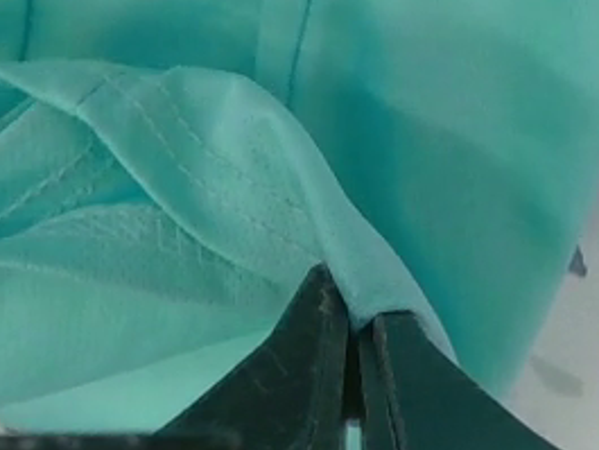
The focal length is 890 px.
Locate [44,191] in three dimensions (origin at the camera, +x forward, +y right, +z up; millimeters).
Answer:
(194, -54, 7)

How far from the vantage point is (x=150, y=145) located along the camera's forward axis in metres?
0.175

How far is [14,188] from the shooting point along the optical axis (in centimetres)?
19.4

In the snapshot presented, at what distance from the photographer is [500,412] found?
0.282ft

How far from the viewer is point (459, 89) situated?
7.07 inches

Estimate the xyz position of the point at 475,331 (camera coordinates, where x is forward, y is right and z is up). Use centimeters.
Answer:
(19.7, 3.9, -2.4)

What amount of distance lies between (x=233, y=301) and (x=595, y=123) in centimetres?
8.0

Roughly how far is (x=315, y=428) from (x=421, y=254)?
11.3 cm

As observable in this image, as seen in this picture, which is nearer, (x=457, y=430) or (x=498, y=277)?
(x=457, y=430)

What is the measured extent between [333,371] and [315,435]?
0.066 feet

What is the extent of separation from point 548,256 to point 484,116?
0.034 metres

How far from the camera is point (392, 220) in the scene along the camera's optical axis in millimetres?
191

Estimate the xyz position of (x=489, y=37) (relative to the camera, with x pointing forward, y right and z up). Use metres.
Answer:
(0.174, 0.038, 0.038)

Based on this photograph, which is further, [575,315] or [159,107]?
[575,315]

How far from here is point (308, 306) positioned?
0.122 m

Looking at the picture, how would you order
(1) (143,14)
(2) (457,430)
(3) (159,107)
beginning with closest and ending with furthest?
(2) (457,430) < (3) (159,107) < (1) (143,14)

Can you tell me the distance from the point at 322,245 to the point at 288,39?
0.187 feet

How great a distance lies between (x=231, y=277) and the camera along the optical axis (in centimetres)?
17.6

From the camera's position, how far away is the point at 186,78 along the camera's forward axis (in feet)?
0.580

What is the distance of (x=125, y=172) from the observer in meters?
0.190

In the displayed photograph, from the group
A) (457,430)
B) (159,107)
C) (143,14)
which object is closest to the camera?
(457,430)

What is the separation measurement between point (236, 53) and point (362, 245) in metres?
0.069
